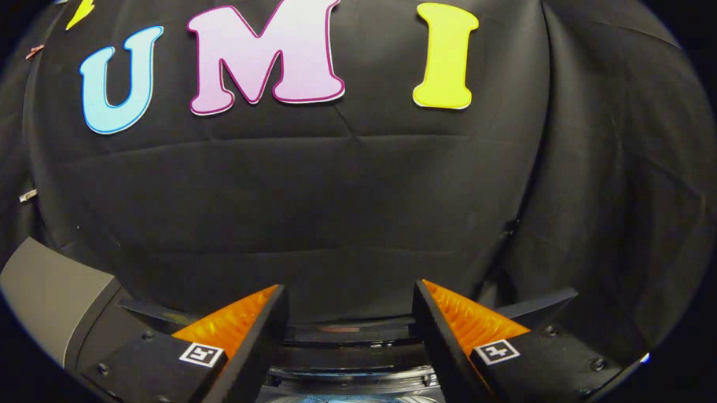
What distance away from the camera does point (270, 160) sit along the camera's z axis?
0.548 metres

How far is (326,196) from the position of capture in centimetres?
60.5

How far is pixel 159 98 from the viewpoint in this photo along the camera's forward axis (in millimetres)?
427

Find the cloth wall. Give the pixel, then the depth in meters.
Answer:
(332, 213), 0.628 meters

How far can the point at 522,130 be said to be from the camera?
574mm

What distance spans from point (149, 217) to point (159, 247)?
0.400 ft

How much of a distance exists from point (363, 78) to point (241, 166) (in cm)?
35.3

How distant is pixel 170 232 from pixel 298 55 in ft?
2.083

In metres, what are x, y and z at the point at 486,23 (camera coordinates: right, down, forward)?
(0.327, -0.506, 0.432)

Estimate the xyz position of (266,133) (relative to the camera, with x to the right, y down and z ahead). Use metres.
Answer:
(-0.201, -0.168, 0.519)

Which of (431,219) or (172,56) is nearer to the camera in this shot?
(172,56)

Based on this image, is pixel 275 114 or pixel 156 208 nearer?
pixel 275 114

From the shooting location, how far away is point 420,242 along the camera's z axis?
697mm

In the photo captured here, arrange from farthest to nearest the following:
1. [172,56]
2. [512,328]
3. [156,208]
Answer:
1. [156,208]
2. [172,56]
3. [512,328]

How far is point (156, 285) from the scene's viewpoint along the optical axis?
68.7 centimetres

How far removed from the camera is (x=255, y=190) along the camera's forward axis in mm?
578

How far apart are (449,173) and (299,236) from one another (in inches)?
16.61

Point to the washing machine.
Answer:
[53, 295]

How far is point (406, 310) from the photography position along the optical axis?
2.758ft
